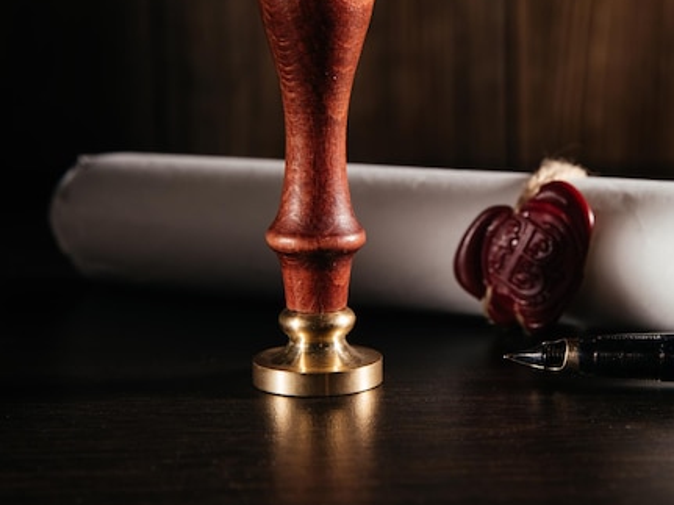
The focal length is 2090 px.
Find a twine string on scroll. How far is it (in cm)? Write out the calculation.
Pixel: (549, 175)
Opposite edges: (516, 200), (574, 163)
Span in the image = sqrt((574 - 516)^2 + (200 - 163)^2) = 69 px
True span: about 1.5 cm
Distance = focal length * true span / span in the image = 2090 * 1.5 / 69 = 45.4 cm
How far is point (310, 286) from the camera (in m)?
0.399
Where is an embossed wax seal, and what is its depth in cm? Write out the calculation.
Pixel: (527, 257)
Opposite edges: (485, 311), (577, 191)
Span in the image = sqrt((577 - 485)^2 + (311 - 191)^2) = 151 px
True span: about 3.1 cm
Distance = focal length * true span / span in the image = 2090 * 3.1 / 151 = 42.9 cm
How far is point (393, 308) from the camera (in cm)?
46.4
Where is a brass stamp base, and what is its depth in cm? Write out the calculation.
Pixel: (316, 358)
Opposite edges: (252, 361), (380, 355)
Span in the image = sqrt((380 - 252)^2 + (361 - 355)^2) = 128 px
True span: about 2.5 cm
Distance = focal length * true span / span in the image = 2090 * 2.5 / 128 = 40.8 cm
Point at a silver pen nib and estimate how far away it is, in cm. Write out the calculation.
Pixel: (543, 355)
Opposite edges: (504, 357), (566, 354)
Span in the image = sqrt((566 - 504)^2 + (357 - 354)^2) = 62 px
True span: about 1.2 cm
Distance = focal length * true span / span in the image = 2090 * 1.2 / 62 = 40.5 cm
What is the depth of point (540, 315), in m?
0.435
